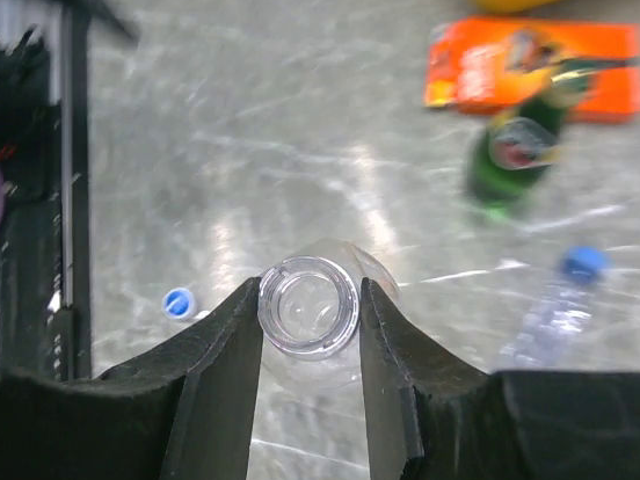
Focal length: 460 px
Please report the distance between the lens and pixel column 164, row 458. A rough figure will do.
The depth is 6 centimetres.
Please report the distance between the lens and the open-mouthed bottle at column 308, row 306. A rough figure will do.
The depth is 15 centimetres.
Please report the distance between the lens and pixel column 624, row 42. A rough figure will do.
The depth is 45 centimetres.
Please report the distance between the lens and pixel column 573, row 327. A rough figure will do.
The depth is 42 centimetres.
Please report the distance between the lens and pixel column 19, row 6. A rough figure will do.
The depth is 56 centimetres.
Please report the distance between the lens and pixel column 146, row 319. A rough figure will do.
The depth is 45 centimetres.
